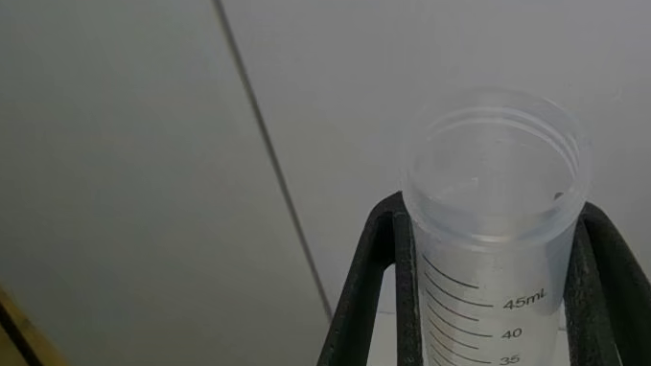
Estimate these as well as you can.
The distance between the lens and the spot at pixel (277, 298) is 564 mm.
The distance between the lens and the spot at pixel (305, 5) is 356 mm.
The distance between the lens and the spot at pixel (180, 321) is 660 mm.
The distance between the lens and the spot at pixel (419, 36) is 339 mm.
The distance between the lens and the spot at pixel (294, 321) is 575 mm.
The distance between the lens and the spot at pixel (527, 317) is 115 mm.
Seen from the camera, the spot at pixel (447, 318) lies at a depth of 120 mm.
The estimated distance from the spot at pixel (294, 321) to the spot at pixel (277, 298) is 30 mm.
